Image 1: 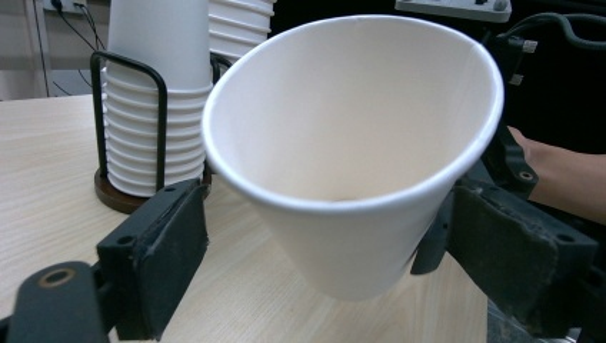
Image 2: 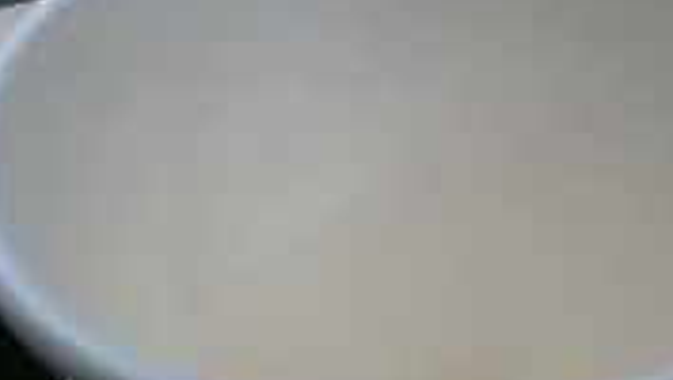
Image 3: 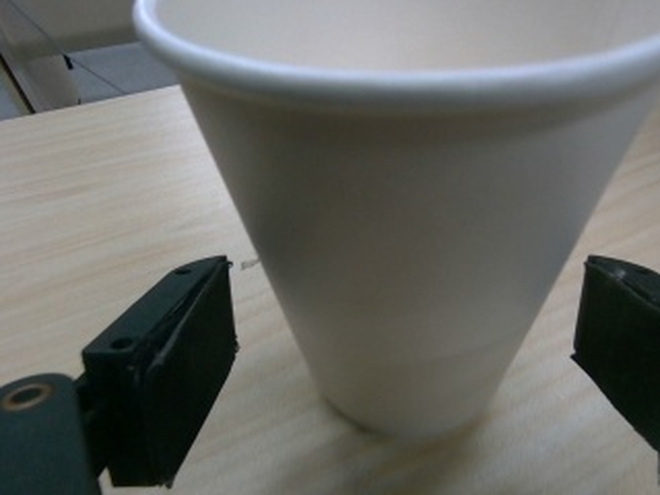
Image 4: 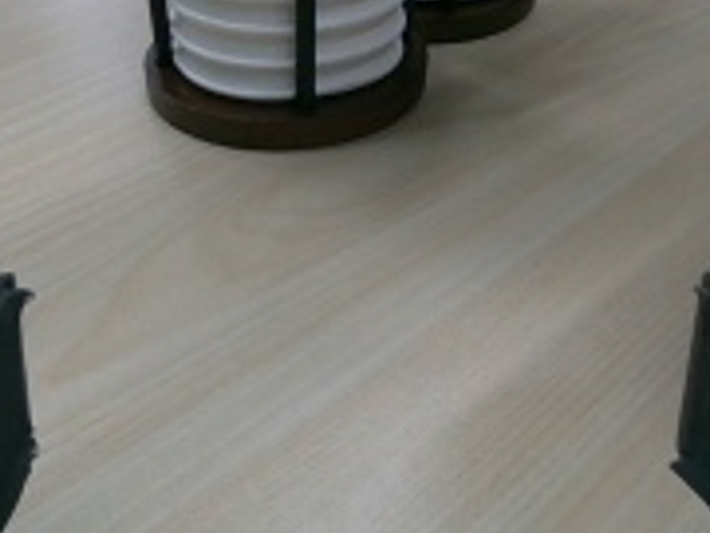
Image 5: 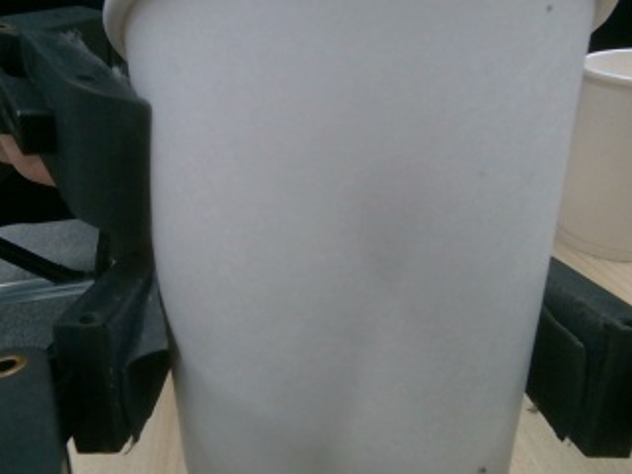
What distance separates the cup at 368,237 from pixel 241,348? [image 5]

25 mm

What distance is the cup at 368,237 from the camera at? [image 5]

53 mm

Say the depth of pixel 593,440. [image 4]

198 mm

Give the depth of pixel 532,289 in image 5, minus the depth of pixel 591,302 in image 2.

-37 mm

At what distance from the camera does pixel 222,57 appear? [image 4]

282 mm

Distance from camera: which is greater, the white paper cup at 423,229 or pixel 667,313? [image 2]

the white paper cup at 423,229

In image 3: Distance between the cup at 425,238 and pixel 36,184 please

249 mm

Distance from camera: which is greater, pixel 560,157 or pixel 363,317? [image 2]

pixel 363,317

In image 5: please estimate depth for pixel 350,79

47 mm

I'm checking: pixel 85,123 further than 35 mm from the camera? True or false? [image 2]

true

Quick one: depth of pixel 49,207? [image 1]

255 mm

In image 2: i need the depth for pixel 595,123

96 mm

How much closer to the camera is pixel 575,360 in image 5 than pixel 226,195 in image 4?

198 mm

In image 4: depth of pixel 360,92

296 mm

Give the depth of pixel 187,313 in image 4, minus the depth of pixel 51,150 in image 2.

148 mm

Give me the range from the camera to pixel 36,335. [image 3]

165 mm

